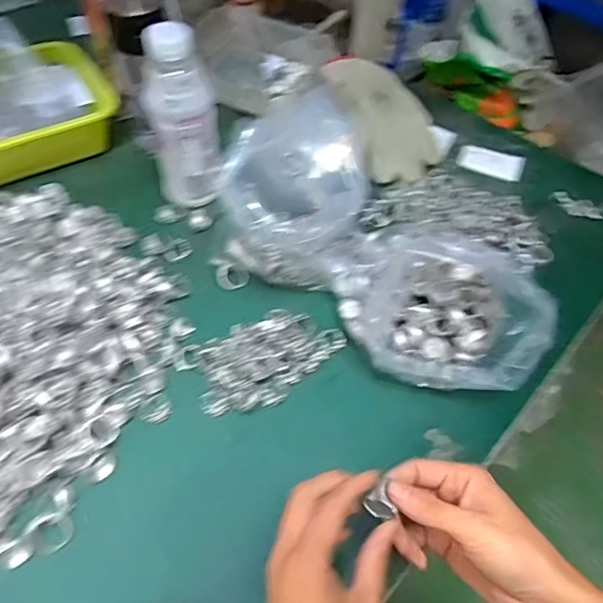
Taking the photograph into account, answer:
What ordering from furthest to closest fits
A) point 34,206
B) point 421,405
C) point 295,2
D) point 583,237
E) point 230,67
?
point 295,2, point 230,67, point 583,237, point 34,206, point 421,405

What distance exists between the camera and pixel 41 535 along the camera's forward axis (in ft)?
1.276

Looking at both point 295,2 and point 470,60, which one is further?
point 295,2

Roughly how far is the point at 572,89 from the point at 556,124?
0.201 meters

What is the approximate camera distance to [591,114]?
1.491 m

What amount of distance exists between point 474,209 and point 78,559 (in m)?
0.543

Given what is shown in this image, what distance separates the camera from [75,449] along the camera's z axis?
16.62 inches

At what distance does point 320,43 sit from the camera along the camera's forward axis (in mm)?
758

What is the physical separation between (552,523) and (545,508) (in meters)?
0.038

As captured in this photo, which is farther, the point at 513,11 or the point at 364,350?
the point at 513,11

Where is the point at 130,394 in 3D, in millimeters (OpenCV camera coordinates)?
(-153, 83, 463)

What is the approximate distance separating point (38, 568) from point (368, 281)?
1.175 feet

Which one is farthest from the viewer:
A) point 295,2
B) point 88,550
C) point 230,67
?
point 295,2

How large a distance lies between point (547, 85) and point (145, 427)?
1612mm

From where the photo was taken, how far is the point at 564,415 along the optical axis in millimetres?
1221

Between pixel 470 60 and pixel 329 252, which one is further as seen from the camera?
pixel 470 60

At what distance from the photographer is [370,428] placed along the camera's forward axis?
0.460 meters

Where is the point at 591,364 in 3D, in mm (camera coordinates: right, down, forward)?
(777, 170, 1386)

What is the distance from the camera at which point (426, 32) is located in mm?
1877

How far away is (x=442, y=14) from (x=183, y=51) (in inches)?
70.09

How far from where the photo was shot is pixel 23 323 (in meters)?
0.446

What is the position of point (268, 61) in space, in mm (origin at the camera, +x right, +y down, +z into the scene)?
(-48, -349, 754)

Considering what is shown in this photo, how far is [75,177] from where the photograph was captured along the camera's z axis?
2.135ft
